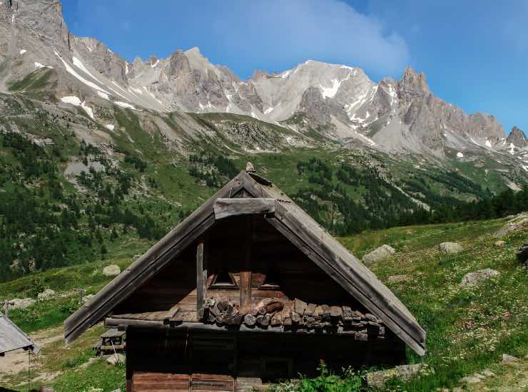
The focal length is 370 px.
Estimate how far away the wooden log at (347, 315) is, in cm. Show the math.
Endpoints: (346, 306), (348, 322)
True size ≈ 33.4 cm
Apparent size = sqrt((348 - 346)^2 + (322 - 306)^2) = 16 px
Distance = focal length * true size / apparent size = 370 * 33.4 / 16 = 772.4 cm
